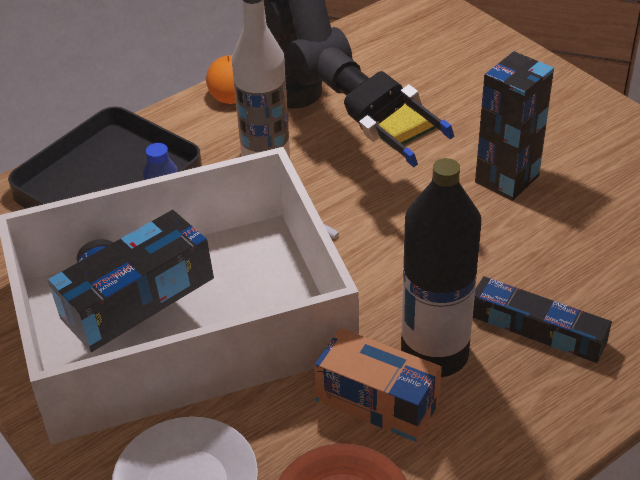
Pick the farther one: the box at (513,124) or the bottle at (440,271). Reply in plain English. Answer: Comparing the box at (513,124) with the bottle at (440,271), the object at greater depth is the box.
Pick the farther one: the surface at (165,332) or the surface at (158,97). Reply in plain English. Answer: Comparing the surface at (165,332) with the surface at (158,97), the object at greater depth is the surface at (158,97).
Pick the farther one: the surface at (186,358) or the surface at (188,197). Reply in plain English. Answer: Comparing the surface at (186,358) with the surface at (188,197), the object at greater depth is the surface at (188,197).
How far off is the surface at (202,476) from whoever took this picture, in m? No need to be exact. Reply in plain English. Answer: Measured from the camera, the surface at (202,476) is 1.3 m away.
